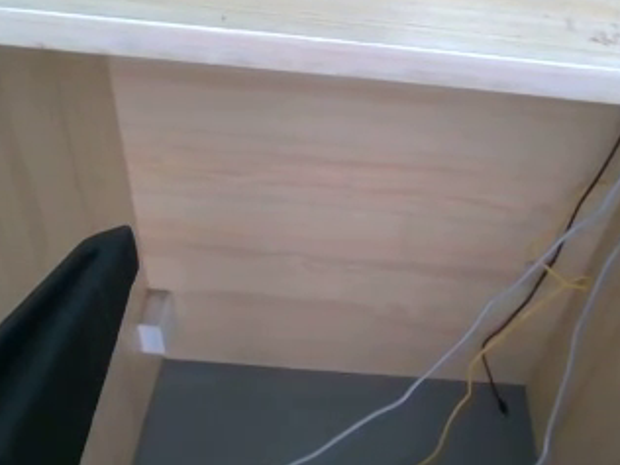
Input: From the camera's point of view, is point <462, 385> more than 0.88 m away? Return a boolean.
Output: true
Input: Can you tell if point <420, 210> is more than 0.7 m away from the camera? Return a boolean.
Output: true
Input: Between point <112, 448> and point <379, 395>, which is at greater depth?
Output: Point <379, 395> is further.
Input: Which object has the greater depth, point <422, 395> or point <430, 130>?
Output: Point <422, 395>, it's more distant.
Input: please estimate depth for point <173, 336>
Roughly is fine.
Output: 1.3 m or so.
